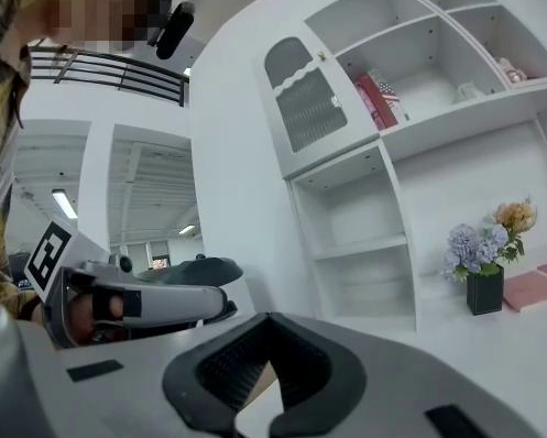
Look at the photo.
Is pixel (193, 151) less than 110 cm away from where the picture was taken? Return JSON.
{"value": false}
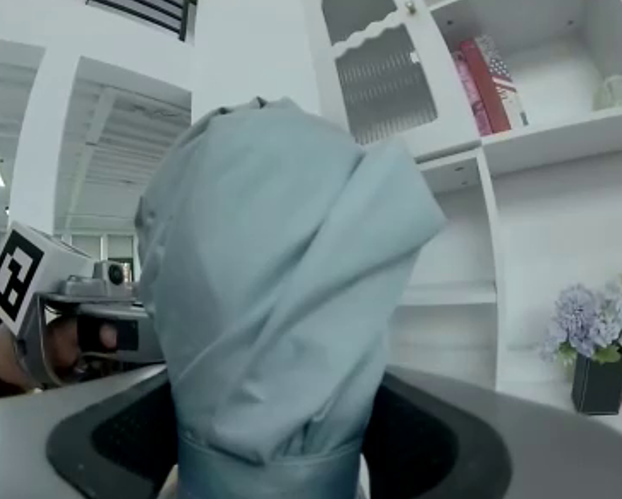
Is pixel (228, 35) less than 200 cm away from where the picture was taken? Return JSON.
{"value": true}
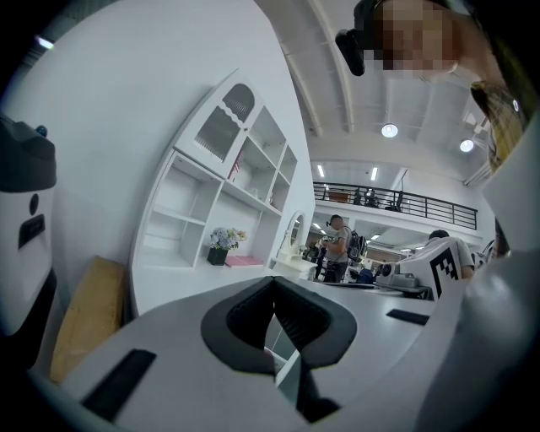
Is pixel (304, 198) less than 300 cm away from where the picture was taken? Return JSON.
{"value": true}
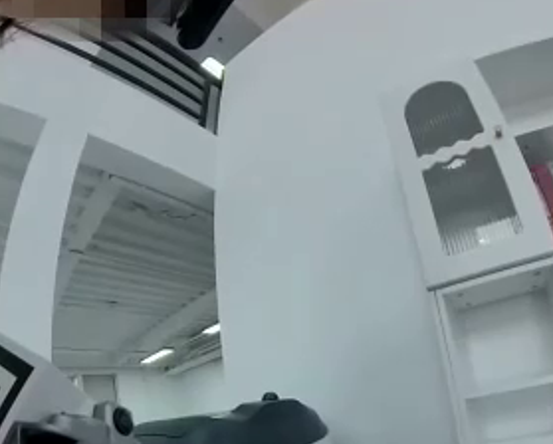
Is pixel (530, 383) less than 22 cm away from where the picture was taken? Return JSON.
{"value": false}
